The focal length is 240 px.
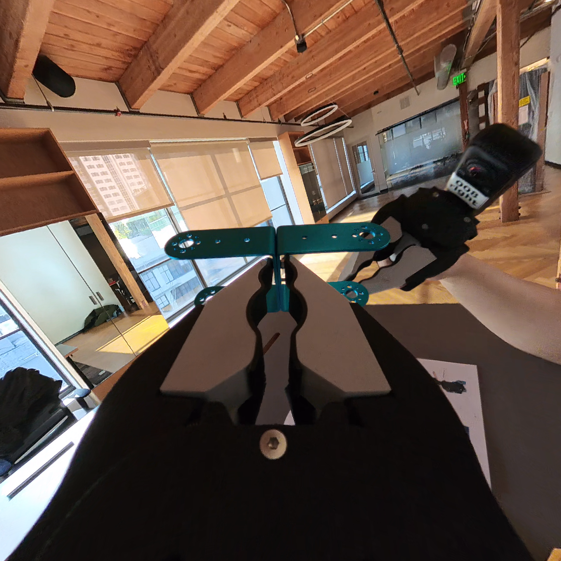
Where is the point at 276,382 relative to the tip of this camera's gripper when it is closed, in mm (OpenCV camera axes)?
(-8, 245, 376)

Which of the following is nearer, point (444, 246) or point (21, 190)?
point (444, 246)

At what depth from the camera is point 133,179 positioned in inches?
126.11

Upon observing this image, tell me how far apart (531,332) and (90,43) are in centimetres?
385.3

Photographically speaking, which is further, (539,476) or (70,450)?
(70,450)

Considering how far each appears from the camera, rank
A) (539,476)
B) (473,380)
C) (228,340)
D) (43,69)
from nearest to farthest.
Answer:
(228,340) → (539,476) → (473,380) → (43,69)

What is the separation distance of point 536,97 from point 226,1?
16.363 ft

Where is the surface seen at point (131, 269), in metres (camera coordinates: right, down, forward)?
(-1.703, -0.128, 2.683)

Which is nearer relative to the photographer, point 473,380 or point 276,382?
point 473,380

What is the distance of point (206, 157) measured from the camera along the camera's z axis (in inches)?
165.89

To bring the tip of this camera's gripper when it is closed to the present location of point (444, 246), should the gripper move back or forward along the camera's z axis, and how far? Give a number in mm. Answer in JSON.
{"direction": "forward", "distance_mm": 84}

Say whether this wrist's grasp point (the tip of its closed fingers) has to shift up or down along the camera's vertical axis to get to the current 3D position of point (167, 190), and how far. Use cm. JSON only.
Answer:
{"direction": "up", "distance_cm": 136.7}

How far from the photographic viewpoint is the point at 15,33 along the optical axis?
1.723m

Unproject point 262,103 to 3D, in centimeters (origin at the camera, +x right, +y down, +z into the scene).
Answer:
(-35.1, -344.5, 459.1)

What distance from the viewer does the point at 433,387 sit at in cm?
6.5

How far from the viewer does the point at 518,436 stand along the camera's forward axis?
30.3 centimetres

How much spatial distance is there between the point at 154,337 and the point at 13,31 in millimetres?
2780

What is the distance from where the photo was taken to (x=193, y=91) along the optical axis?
385.6cm

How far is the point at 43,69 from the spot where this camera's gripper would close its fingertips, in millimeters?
3527

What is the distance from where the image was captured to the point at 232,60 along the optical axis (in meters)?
3.357

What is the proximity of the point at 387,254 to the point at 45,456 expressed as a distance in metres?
2.069

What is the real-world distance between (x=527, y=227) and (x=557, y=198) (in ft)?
4.279

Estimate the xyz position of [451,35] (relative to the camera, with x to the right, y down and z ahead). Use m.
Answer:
(3.384, -4.833, 4.648)

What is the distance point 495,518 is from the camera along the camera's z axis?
43mm

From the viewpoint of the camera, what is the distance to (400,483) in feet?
0.146

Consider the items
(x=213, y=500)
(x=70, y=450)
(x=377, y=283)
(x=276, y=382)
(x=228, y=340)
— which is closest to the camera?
(x=213, y=500)

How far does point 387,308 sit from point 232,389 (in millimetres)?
655
